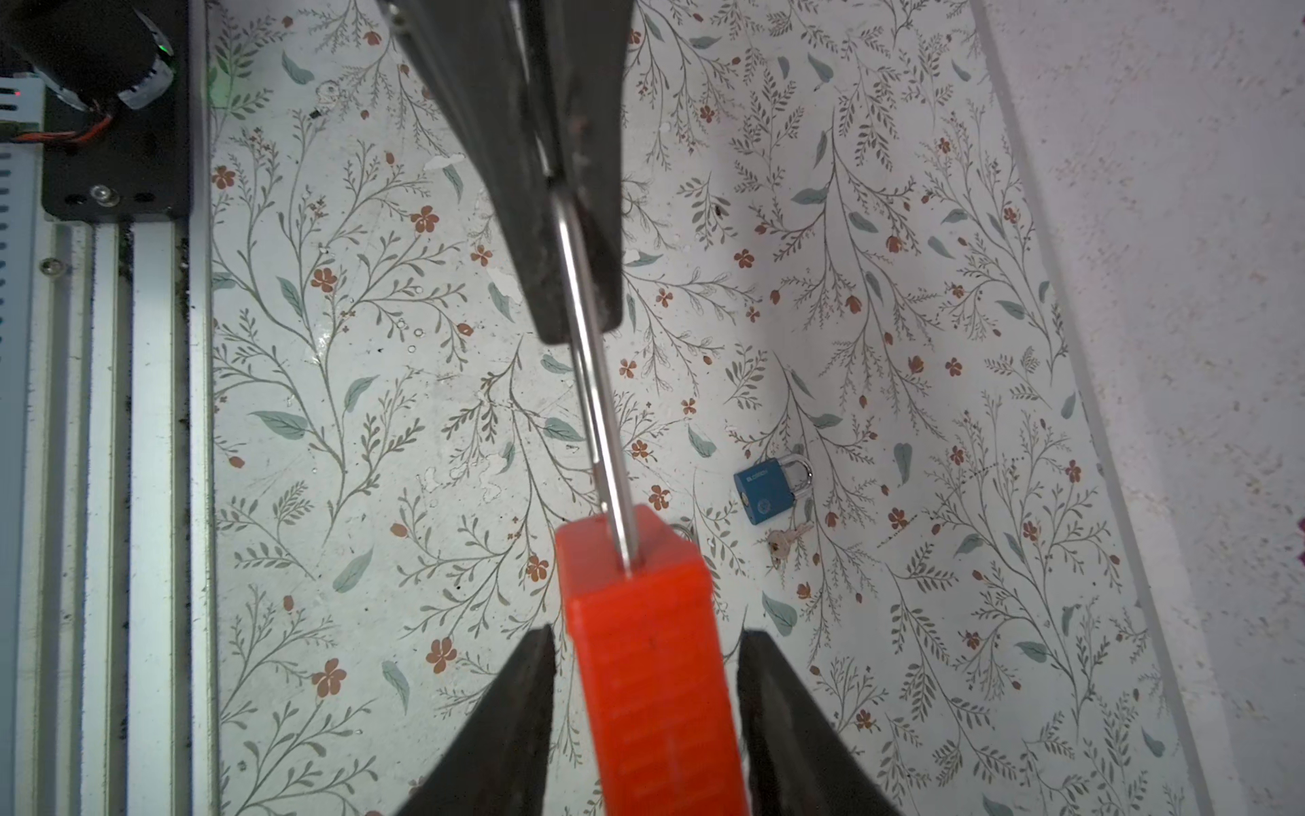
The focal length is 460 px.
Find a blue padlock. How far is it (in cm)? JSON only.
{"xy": [768, 494], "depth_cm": 34.1}
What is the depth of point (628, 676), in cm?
6.3
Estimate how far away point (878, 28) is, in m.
0.463
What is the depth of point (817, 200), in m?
0.411
